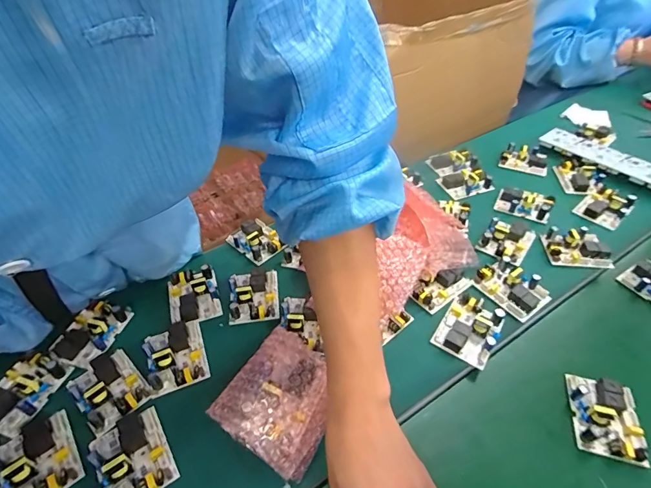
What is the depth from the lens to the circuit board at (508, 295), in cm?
49.1
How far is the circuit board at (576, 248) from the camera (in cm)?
54.1
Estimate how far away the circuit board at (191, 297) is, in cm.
49.3
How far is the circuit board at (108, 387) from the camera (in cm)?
40.3
